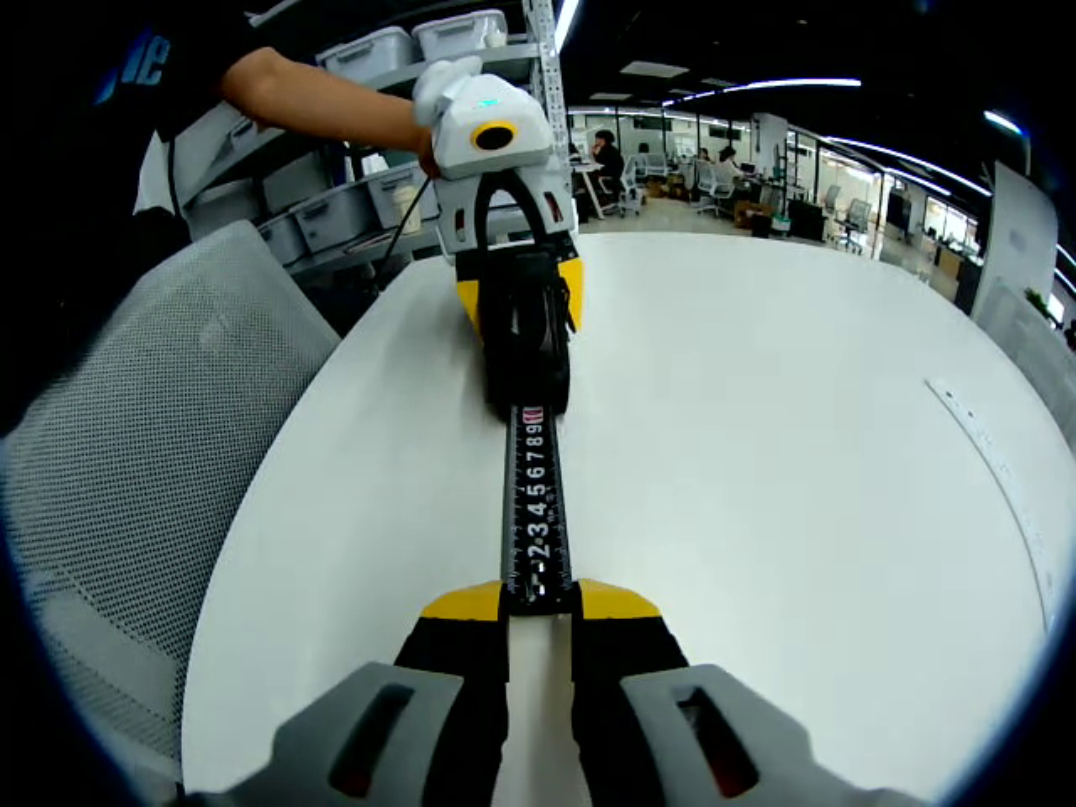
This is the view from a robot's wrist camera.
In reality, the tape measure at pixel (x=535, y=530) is 1.0in wide.
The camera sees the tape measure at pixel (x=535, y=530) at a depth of 5.5in.
